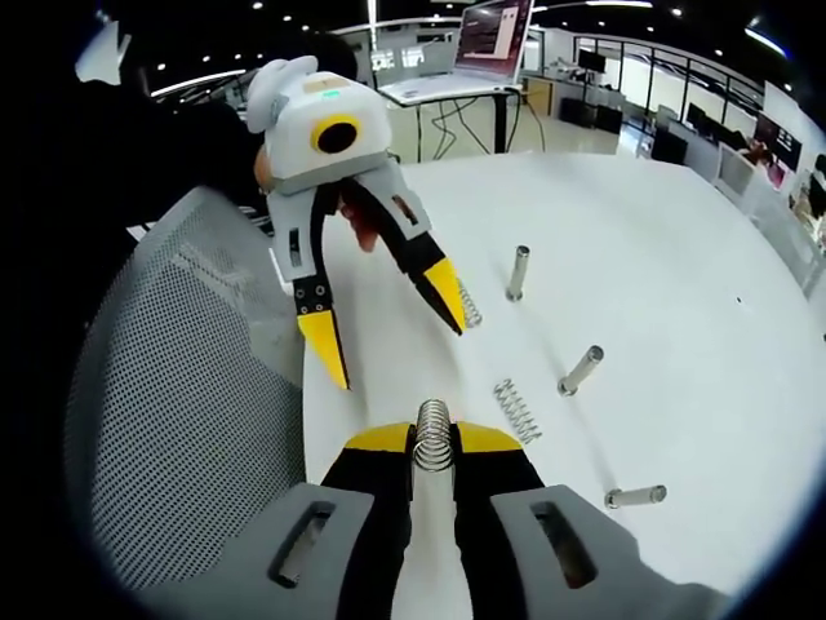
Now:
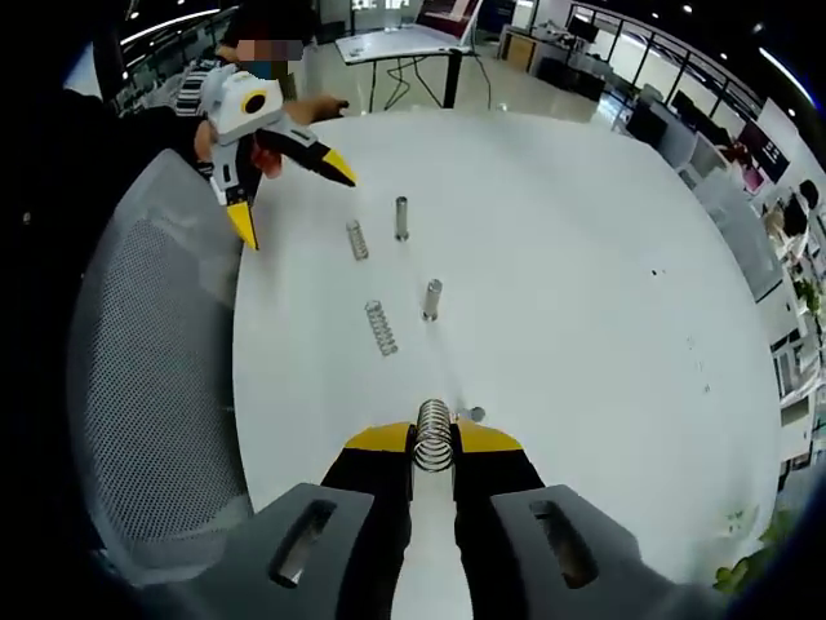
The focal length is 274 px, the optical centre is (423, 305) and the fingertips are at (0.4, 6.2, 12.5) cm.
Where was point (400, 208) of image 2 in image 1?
[520, 262]
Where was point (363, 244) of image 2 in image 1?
[472, 309]
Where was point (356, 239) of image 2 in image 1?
[461, 302]
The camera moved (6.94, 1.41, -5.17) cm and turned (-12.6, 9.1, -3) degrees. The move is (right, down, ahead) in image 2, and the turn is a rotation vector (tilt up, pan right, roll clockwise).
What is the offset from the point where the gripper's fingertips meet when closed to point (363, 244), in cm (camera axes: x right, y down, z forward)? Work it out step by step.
Same point in image 1: (472, 309)
Lens distortion: small
Corrected for the turn = (472, 309) rotated by (12.6, -9.1, 3) degrees = (430, 250)
Shift in x = 430 - 363 = 67 px
Pixels from centre = 430 - 423 = 7 px
Depth = (focal length * move right - pixels from centre * move ahead) / shift = (274 * 6.94 - 7 * (-5.17)) / 67 = (1901.56 - (-36.19)) / 67 = 1937.75 / 67 = 28.9 cm
Right of the camera ~ -6.6 cm
Down from the camera ~ -6.7 cm
From the fingertips = (right, down, depth) - fingertips = (-6.6, -6.7, 28.9) - (0.4, 6.2, 12.5) = (-7.0, -12.9, 16.4) cm
Between the fingers? no
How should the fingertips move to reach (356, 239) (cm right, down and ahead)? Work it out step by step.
Same point in image 1: (461, 302)
Lens distortion: small
Corrected for the turn = (461, 302) rotated by (12.6, -9.1, 3) degrees = (419, 242)
Shift in x = 419 - 356 = 63 px
Pixels from centre = 419 - 423 = -4 px
Depth = (focal length * move right - pixels from centre * move ahead) / shift = (274 * 6.94 - (-4) * (-5.17)) / 63 = (1901.56 - 20.68) / 63 = 1880.88 / 63 = 29.9 cm
Right of the camera ~ -7.5 cm
Down from the camera ~ -7.5 cm
From the fingertips = (right, down, depth) - fingertips = (-7.5, -7.5, 29.9) - (0.4, 6.2, 12.5) = (-7.9, -13.7, 17.4) cm
Between the fingers? no
